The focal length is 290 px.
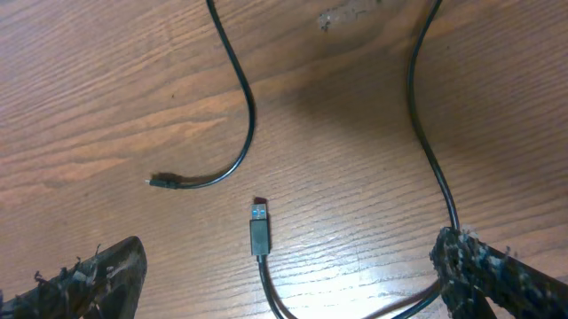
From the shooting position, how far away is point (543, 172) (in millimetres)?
188

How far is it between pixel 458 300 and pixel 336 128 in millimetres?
154

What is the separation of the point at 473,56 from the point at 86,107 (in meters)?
0.337

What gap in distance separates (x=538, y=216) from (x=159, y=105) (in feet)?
0.992

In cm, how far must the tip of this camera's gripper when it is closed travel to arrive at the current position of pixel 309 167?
13.5

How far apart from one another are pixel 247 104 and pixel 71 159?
0.190 m

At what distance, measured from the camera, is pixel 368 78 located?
218 mm

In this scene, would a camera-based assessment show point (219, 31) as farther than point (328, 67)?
Yes

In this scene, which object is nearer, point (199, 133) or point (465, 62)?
point (465, 62)

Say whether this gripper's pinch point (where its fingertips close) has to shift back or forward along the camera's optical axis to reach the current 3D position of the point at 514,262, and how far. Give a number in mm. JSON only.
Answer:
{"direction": "back", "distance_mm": 25}

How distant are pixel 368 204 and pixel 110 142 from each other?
0.240m

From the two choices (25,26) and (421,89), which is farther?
(25,26)

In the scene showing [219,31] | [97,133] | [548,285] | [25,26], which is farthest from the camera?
[25,26]

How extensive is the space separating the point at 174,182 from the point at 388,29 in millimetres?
213

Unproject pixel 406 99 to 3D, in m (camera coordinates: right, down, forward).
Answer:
(0.092, -0.043, 0.211)

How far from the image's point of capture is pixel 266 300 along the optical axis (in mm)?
228

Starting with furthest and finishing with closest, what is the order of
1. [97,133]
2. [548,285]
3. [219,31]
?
[97,133]
[219,31]
[548,285]

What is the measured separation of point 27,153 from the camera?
0.971 feet

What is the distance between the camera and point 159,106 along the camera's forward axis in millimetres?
261

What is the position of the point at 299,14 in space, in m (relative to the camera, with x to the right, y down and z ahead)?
(0.015, -0.117, 0.233)

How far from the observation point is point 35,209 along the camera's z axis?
29.0 cm

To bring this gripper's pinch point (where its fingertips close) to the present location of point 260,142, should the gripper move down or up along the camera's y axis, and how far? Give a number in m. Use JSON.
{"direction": "up", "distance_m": 0.048}

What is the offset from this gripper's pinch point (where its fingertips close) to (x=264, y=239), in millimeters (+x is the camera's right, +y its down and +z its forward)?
(-13, 29, 130)

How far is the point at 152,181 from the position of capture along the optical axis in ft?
0.827

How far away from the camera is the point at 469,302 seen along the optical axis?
0.081 m

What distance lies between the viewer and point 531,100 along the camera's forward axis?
0.192 metres

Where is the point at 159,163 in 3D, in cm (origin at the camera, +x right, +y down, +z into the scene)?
(-10.9, 0.5, 25.8)
